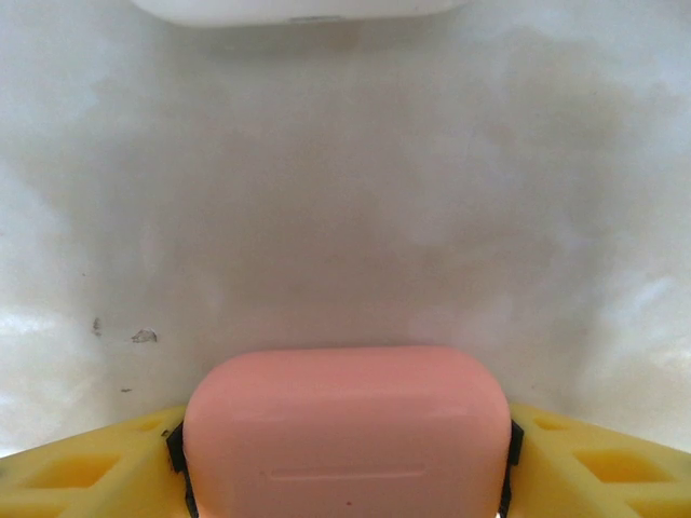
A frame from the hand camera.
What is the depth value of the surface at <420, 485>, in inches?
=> About 2.8 inches.
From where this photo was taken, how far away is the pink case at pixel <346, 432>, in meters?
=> About 0.069 meters.
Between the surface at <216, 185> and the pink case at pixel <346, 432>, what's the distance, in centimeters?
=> About 4.8 centimeters.
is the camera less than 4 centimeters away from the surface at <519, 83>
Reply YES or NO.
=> NO.
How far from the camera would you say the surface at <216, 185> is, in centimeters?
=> About 7.6 centimeters.
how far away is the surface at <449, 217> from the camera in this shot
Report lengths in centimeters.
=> About 7.9 centimeters.
